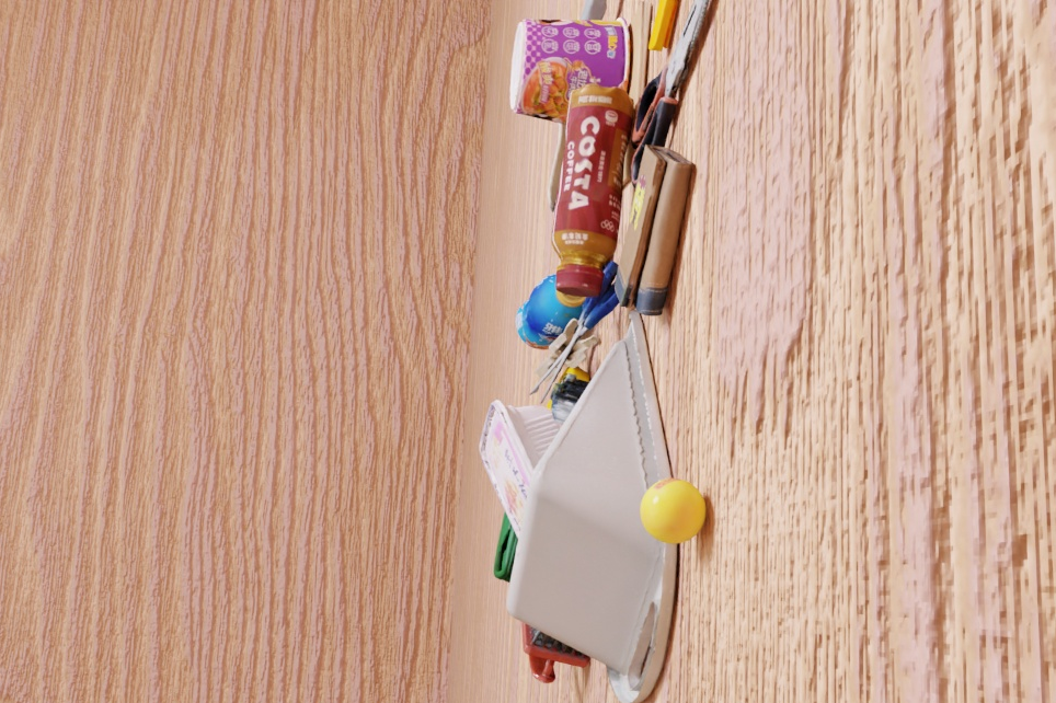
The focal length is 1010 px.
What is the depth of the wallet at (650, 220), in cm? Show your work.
Endpoints: (669, 149), (635, 309)
Real size ≈ 12.3 cm
Size in pixels = √((669 − 635)² + (309 − 149)²) = 164 px
Distance from the camera = focal length × real size ÷ size in pixels = 1010 × 12.3 ÷ 164 = 75.8 cm
